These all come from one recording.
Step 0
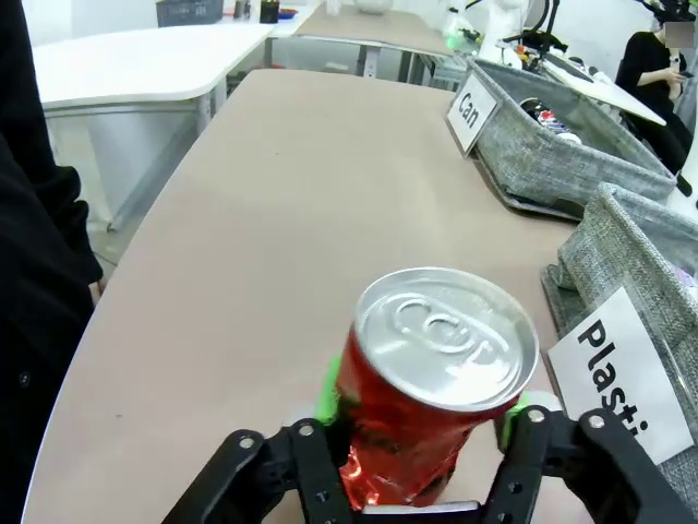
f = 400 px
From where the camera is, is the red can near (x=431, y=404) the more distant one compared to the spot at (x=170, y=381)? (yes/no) No.
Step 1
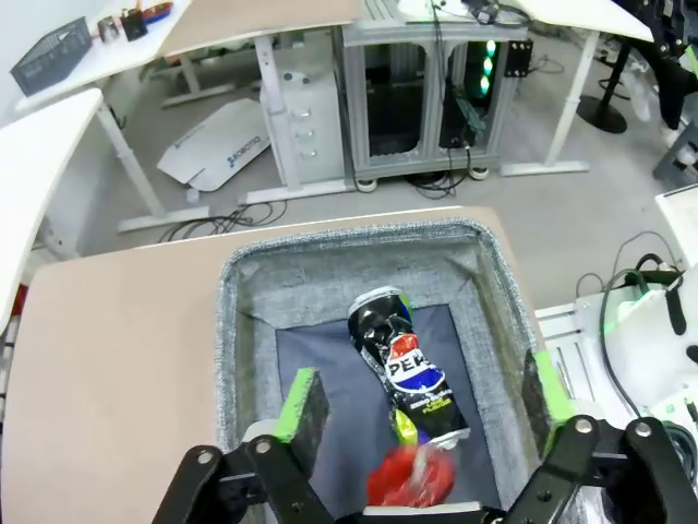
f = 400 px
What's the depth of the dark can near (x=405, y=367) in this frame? 28 cm.
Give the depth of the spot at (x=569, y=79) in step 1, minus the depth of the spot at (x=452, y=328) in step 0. 206 cm.
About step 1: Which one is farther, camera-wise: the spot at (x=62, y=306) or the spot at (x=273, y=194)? The spot at (x=273, y=194).
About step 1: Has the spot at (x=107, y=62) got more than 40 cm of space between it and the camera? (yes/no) Yes.
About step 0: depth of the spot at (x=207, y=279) 27 cm.
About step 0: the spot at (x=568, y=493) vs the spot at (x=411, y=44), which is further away The spot at (x=411, y=44).
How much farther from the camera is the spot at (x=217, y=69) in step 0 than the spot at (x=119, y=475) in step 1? 35 cm.
